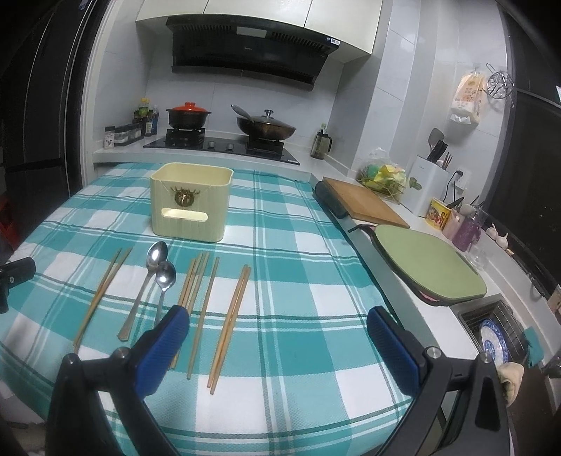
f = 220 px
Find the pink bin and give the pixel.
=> There isn't a pink bin in this view.
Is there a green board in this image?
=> Yes
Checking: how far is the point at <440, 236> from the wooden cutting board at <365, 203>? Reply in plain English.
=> As the crow flies, the point at <440, 236> to the wooden cutting board at <365, 203> is 382mm.
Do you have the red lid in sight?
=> Yes
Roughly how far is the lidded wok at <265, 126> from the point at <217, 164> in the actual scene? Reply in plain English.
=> Measured in 3D, the distance from the lidded wok at <265, 126> to the point at <217, 164> is 313mm.
